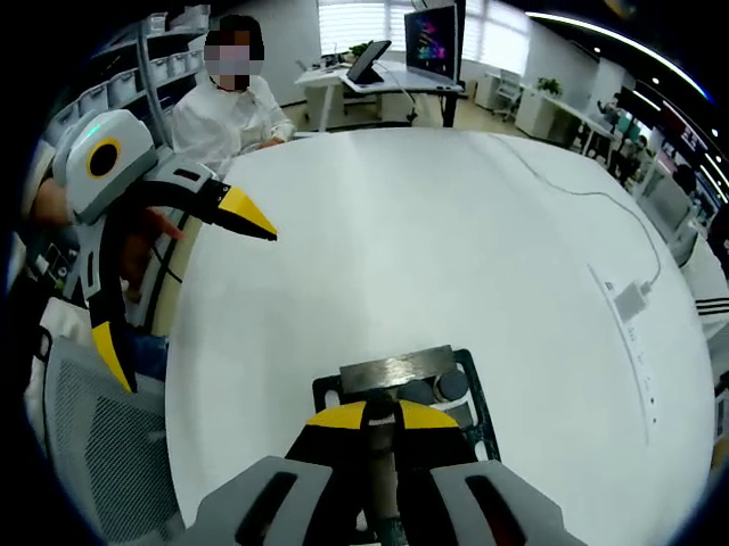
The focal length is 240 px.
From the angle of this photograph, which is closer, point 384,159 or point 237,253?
point 237,253

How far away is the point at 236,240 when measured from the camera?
284 millimetres

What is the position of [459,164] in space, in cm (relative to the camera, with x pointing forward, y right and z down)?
(38.0, 15.2, -22.7)

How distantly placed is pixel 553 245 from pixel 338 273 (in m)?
0.300

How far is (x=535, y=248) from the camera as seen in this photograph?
0.274 metres

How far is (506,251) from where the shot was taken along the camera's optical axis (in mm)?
268

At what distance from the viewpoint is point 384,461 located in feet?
0.445

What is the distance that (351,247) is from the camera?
0.885ft

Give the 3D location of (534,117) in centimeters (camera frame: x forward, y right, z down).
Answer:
(217.3, 220.8, -238.9)

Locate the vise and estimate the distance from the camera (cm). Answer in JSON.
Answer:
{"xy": [399, 373], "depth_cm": 15.3}

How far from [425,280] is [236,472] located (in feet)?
0.874

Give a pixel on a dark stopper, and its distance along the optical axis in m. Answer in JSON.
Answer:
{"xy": [444, 390], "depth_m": 0.127}

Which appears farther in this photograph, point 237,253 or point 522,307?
point 237,253

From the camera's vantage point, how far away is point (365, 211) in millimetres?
304

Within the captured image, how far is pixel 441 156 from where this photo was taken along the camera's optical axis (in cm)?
39.4

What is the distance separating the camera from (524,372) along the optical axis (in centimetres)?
19.0

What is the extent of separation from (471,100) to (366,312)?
4993 millimetres

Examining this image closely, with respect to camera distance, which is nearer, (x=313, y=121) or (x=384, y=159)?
(x=384, y=159)

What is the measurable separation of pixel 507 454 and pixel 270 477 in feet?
0.655
